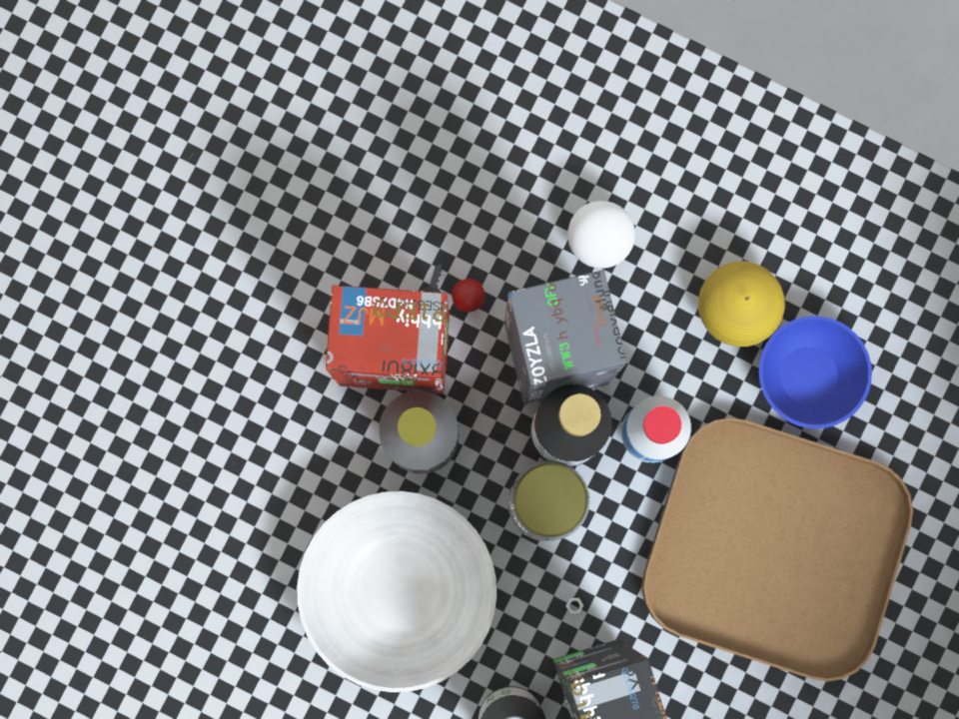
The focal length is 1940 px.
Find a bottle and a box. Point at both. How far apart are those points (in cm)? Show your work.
Bottle: at (655, 428), depth ~ 155.3 cm
Box: at (388, 339), depth ~ 150.1 cm
Difference in the image plane ~ 22.3 cm
Depth difference = 155.3 - 150.1 = 5.2 cm
Straight-line distance = sqrt(difference in the image plane**2 + depth difference**2) = sqrt(22.3**2 + 5.2**2) = 22.9 cm
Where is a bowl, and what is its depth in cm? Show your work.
Pixel: (815, 371)
Opposite edges: (759, 371), (871, 371)
Size in the image = 871 - 759 = 112 px
Real size ~ 9.3 cm
Depth = focal length * real size / size in the image = 1940 * 9.3 / 112 = 161.1 cm
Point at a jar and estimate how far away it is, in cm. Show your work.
Pixel: (548, 500)
Opposite edges: (508, 500), (588, 500)
Size in the image = 588 - 508 = 80 px
Real size ~ 6.3 cm
Depth = focal length * real size / size in the image = 1940 * 6.3 / 80 = 152.8 cm
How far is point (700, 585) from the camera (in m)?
1.642
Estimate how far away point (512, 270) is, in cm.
167.0
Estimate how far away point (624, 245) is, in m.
1.626
